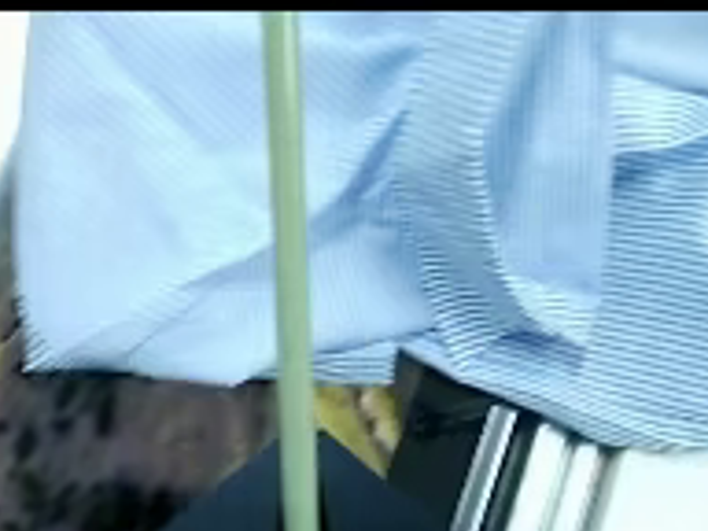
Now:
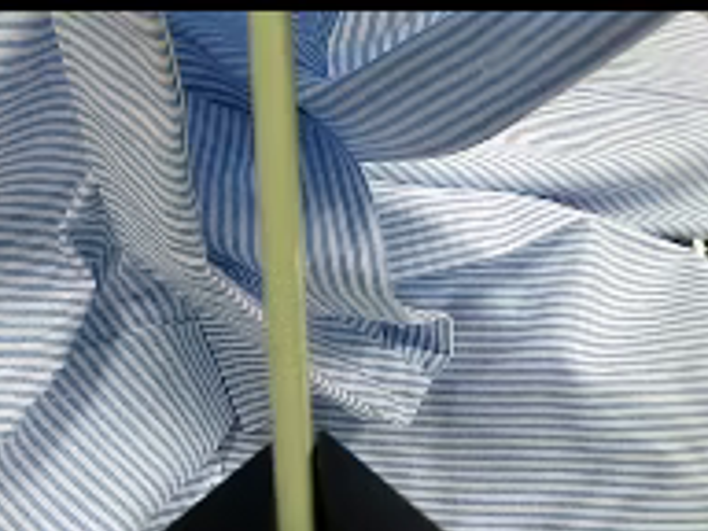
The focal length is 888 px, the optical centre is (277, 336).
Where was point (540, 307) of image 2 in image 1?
[690, 189]
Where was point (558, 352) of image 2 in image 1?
[694, 227]
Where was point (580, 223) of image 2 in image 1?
out of view
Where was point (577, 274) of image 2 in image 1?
out of view
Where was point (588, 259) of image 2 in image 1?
out of view
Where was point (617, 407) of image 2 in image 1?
out of view
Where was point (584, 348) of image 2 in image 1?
out of view
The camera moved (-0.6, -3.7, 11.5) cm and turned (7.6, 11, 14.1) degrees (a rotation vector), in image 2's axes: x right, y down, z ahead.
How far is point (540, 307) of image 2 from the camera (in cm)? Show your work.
Same point in image 1: (690, 189)
Lens distortion: small
Corrected for the turn = (690, 189) rotated by (-7.6, -11, -14.1) degrees = (464, 244)
Disparity in x = 464 - 540 = -76 px
Pixels from centre = 464 - 277 = 187 px
Depth = (focal length · move right - pixels from centre · move ahead) / disparity = (888 · (-0.6) - 187 · 11.5) / (-76) = (-532.8 - 2150.5) / (-76) = -2683.3 / (-76) = 35.3 cm
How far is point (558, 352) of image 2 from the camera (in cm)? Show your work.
Same point in image 1: (694, 227)
Lens distortion: small
Corrected for the turn = (694, 227) rotated by (-7.6, -11, -14.1) degrees = (477, 277)
Disparity in x = 477 - 558 = -81 px
Pixels from centre = 477 - 277 = 200 px
Depth = (focal length · move right - pixels from centre · move ahead) / disparity = (888 · (-0.6) - 200 · 11.5) / (-81) = (-532.8 - 2300) / (-81) = -2832.8 / (-81) = 35.0 cm
